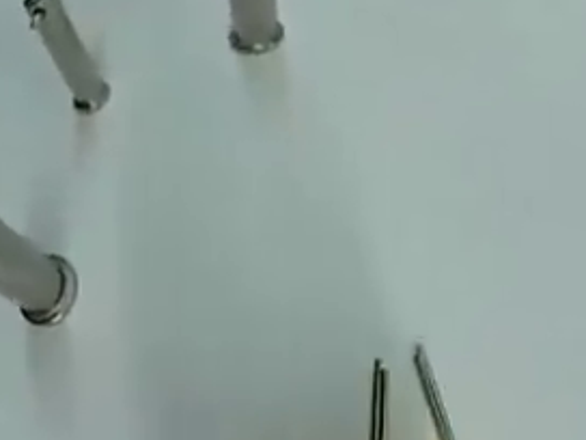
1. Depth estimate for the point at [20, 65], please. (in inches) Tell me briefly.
Looks like 8.4 inches.
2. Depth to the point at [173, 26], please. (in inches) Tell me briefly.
Roughly 8.4 inches from the viewpoint.
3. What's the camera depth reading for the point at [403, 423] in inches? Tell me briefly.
About 5.0 inches.
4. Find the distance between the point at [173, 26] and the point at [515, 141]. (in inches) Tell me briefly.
About 6.7 inches, straight-line.
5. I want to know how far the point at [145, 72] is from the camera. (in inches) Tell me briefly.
Approximately 7.8 inches.
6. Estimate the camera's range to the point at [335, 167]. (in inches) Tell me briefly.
It's roughly 6.7 inches from the lens.
